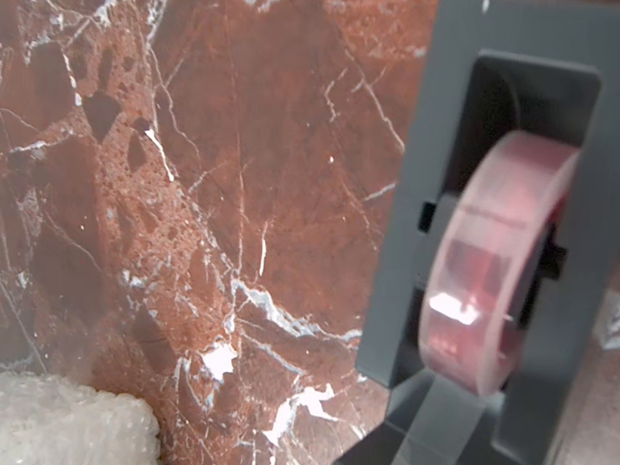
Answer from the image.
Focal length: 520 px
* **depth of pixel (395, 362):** 4.4 in
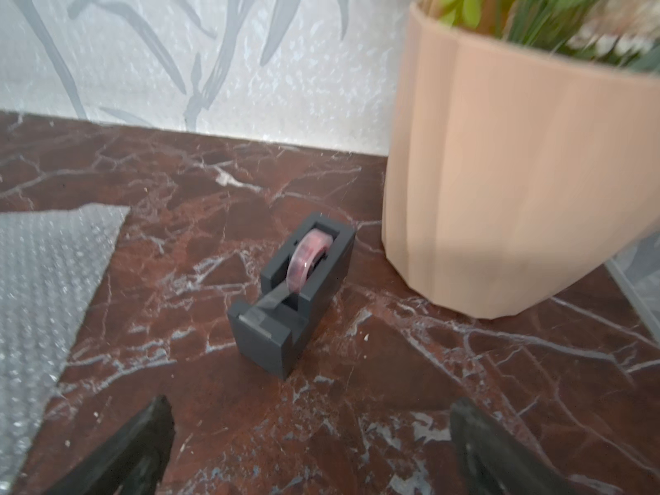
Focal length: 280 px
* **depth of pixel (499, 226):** 6.7 in
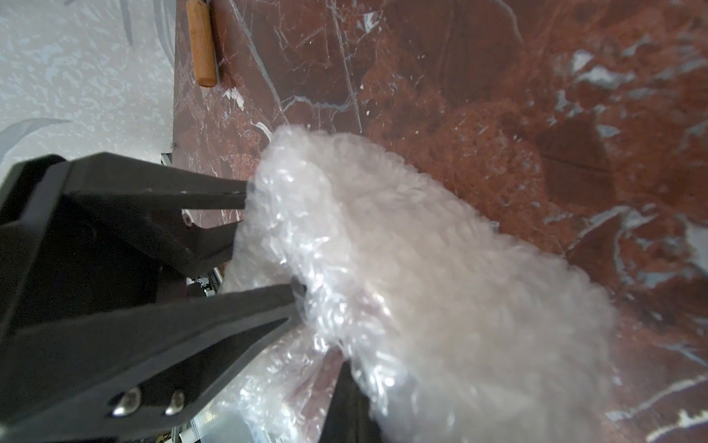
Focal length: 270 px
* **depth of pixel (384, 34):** 5.9 in
